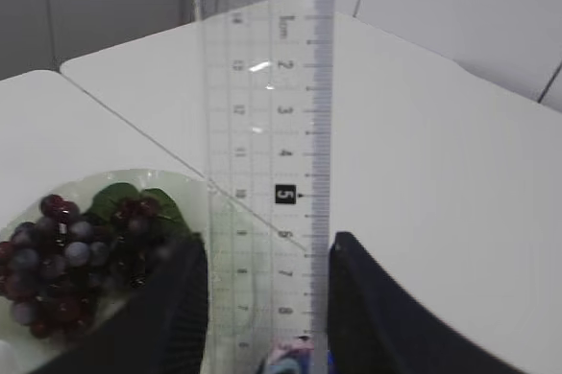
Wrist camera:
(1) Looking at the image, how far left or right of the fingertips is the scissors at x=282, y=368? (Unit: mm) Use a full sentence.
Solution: Seen from the wrist camera, the scissors at x=282, y=368 are offset from the fingertips by 4 millimeters to the right.
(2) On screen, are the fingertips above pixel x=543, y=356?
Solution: Yes.
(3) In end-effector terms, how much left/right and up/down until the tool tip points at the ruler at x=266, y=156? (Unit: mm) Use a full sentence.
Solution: Getting the TCP in line with the ruler at x=266, y=156 takes 0 millimeters to the right and 26 millimeters up.
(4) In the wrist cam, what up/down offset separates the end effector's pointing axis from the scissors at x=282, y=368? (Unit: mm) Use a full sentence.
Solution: In the end effector's frame, the scissors at x=282, y=368's up/down displacement from the approach line is 27 millimeters down.
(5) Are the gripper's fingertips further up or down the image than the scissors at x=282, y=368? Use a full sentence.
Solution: The gripper's fingertips are further up in the image.
